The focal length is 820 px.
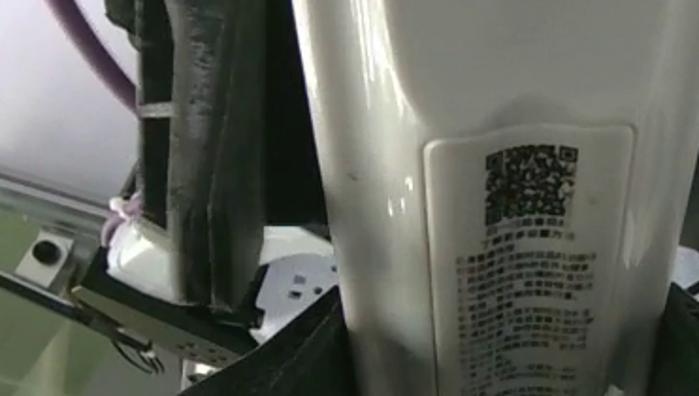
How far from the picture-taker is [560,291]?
0.105 metres

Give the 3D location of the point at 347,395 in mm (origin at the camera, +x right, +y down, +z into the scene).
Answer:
(0, 30, 128)

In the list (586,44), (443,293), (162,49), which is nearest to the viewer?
(586,44)

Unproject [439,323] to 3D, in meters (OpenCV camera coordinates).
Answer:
(0.012, 0.017, 0.110)

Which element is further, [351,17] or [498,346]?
[498,346]

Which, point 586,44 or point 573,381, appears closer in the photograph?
point 586,44

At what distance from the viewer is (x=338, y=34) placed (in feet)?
0.284

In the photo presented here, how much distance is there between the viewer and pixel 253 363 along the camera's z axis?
10.7 centimetres

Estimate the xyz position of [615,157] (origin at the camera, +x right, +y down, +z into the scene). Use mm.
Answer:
(31, -5, 92)

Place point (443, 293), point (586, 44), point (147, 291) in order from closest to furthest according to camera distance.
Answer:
point (586, 44) → point (443, 293) → point (147, 291)

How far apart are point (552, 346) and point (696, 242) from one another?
3.8 cm

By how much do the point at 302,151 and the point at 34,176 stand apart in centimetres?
75.5

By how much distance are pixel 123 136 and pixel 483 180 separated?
77.5 cm

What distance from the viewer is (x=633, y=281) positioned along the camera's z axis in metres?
0.105

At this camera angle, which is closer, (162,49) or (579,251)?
(579,251)

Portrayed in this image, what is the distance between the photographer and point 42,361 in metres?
3.205

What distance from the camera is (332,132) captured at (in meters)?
0.096

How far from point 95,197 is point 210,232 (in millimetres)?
809

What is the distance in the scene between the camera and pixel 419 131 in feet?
0.297

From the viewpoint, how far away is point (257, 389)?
97 millimetres

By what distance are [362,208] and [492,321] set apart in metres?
0.025

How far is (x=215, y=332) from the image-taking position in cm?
52.2
